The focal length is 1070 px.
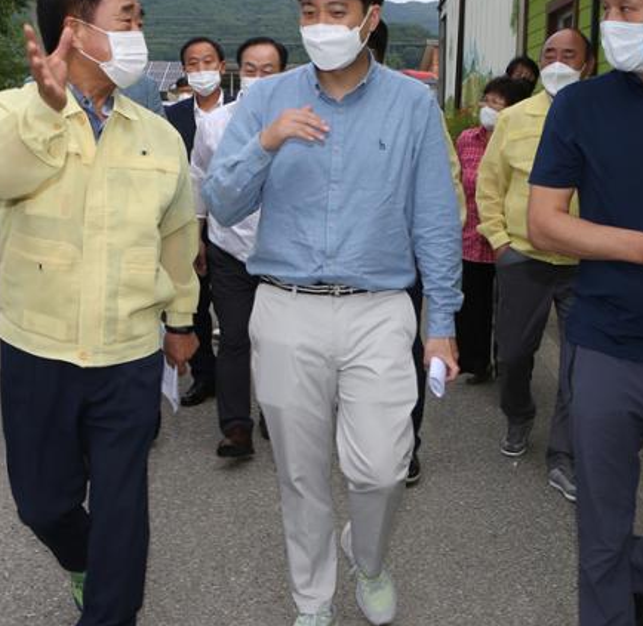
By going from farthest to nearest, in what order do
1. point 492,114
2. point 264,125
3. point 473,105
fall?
point 473,105 > point 492,114 > point 264,125

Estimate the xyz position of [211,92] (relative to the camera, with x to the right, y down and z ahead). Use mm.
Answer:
(-645, -1293, 6341)

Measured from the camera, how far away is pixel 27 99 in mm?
2818

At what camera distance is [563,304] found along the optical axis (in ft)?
16.6

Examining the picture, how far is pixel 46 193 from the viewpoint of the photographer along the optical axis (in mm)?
3009

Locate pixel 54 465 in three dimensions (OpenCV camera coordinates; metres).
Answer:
(-0.78, 0.45, 3.16)

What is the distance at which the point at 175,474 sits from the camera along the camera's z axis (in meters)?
5.33

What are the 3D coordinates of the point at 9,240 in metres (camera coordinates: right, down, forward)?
(-0.90, -0.21, 3.14)

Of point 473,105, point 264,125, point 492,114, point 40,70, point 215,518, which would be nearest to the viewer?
point 40,70

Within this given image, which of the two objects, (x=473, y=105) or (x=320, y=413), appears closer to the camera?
(x=320, y=413)

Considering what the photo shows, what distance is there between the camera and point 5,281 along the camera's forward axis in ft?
10.5

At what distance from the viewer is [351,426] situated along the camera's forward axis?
11.0ft

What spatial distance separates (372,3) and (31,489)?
1.78 meters

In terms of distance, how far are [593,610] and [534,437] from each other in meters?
2.90

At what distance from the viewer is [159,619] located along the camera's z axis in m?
3.76

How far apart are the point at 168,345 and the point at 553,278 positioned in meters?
2.29

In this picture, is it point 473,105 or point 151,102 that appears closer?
point 151,102

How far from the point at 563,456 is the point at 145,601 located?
217 cm

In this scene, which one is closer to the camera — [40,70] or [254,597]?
[40,70]

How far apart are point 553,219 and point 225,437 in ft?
9.48

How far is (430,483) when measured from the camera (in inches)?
204

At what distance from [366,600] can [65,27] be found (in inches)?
81.8

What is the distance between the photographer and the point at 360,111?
130 inches
